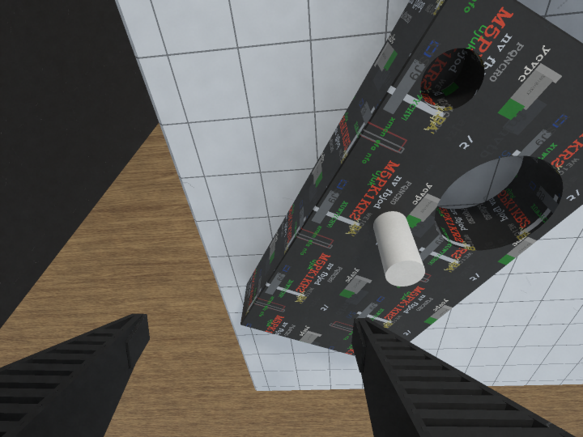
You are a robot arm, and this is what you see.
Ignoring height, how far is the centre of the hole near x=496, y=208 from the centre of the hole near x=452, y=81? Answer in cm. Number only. 5.6
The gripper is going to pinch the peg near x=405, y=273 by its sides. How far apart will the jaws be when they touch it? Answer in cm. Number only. 1.3
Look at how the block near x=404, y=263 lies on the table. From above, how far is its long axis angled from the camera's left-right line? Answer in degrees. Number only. 66
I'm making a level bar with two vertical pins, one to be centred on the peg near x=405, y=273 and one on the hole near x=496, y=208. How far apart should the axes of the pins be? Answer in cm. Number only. 4.0
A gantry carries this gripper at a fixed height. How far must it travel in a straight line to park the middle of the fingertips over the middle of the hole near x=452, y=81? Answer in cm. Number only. 9.4
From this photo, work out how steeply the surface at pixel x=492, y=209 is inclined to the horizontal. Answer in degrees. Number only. 90
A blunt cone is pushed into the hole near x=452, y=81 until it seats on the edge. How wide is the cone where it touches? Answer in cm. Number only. 1.8
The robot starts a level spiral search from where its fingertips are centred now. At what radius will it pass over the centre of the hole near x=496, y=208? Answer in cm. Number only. 9.4
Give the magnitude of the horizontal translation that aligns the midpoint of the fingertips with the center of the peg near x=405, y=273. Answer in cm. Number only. 5.5
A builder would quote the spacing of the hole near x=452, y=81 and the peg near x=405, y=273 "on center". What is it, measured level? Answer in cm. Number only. 5.7
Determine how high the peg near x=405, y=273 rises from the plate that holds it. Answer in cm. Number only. 2.6
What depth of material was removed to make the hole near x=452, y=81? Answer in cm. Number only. 1.6
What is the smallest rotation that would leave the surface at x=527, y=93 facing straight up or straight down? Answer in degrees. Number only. 0
